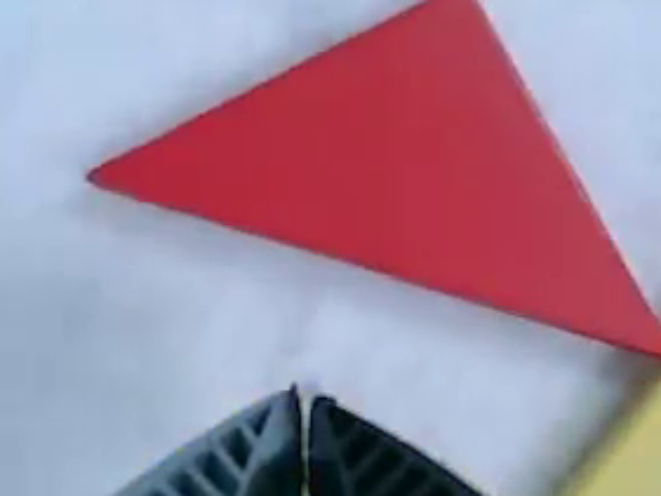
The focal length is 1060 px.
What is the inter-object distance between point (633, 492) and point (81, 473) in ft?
0.279

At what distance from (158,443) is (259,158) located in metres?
0.047

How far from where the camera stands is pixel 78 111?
0.570ft

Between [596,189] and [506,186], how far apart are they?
0.74 inches

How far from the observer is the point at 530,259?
0.540 ft

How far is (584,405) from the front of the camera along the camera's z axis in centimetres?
17.1

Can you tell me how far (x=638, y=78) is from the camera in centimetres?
17.7

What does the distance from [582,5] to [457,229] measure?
0.046 m

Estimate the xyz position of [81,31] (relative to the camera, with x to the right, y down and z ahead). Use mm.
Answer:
(-41, -35, 175)

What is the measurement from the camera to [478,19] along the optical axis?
169 mm

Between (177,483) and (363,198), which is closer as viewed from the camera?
(177,483)

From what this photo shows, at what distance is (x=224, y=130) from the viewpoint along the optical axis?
166 millimetres

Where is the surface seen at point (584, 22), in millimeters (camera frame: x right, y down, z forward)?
(43, -38, 178)

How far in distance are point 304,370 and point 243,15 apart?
59 mm

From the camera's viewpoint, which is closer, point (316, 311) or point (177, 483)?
point (177, 483)

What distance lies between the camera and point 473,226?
0.541ft

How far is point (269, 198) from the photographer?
0.165 m

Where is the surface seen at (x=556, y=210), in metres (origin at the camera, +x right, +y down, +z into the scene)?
(0.035, -0.006, 0.165)

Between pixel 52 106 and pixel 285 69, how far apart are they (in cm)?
3.8

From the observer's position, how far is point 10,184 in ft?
0.565

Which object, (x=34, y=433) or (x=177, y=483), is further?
(x=34, y=433)
